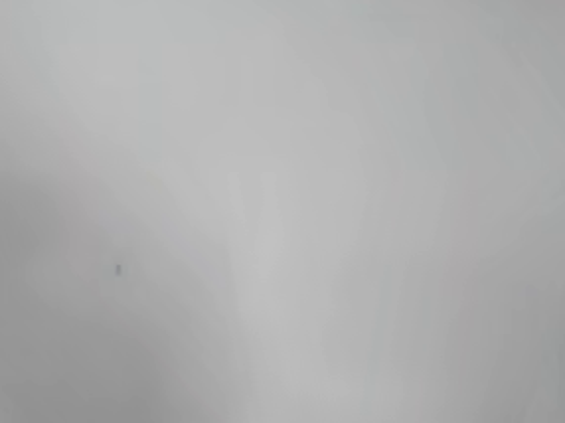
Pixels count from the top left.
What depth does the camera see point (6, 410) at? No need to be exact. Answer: Approximately 14 in.
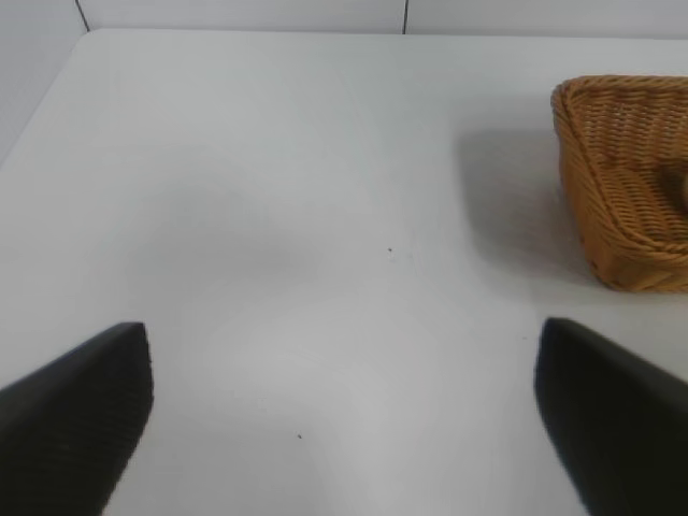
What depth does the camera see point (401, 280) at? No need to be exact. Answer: Approximately 18 in.
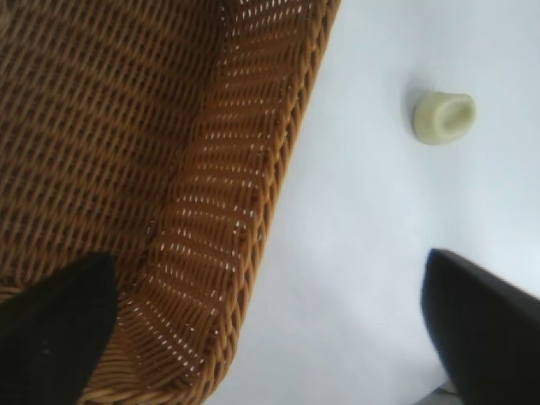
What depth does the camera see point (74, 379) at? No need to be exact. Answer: Approximately 4 in.
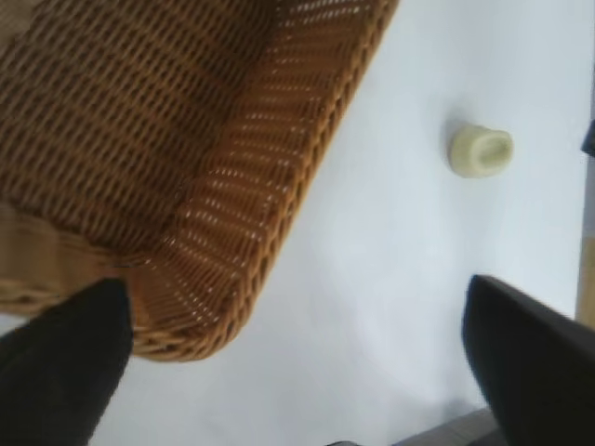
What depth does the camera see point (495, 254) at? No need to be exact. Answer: Approximately 22 in.
